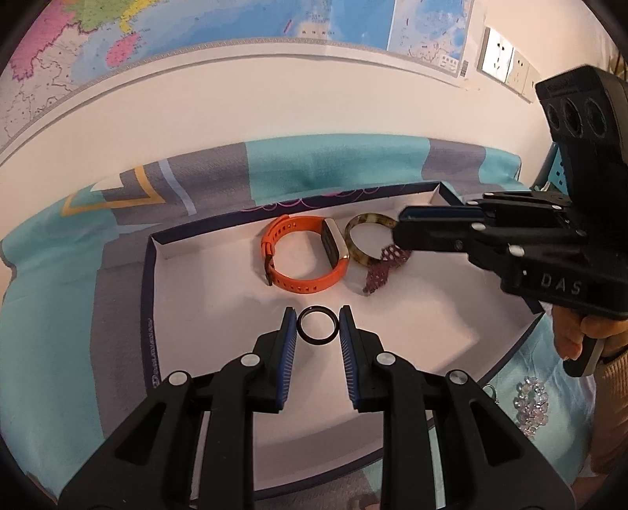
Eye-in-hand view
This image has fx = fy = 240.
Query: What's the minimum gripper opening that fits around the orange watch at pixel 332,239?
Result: Just about 6.2 cm.
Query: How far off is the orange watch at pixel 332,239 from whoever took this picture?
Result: 17.7 cm.
